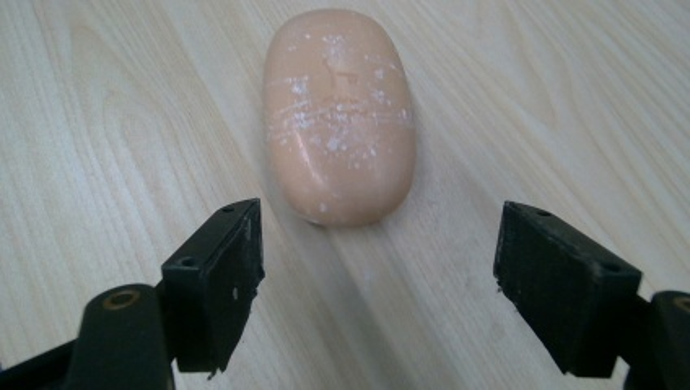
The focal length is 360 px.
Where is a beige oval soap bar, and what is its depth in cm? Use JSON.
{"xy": [336, 93], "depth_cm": 13.0}
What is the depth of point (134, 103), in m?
0.151
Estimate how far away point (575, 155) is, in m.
0.162
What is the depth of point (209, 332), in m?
0.066
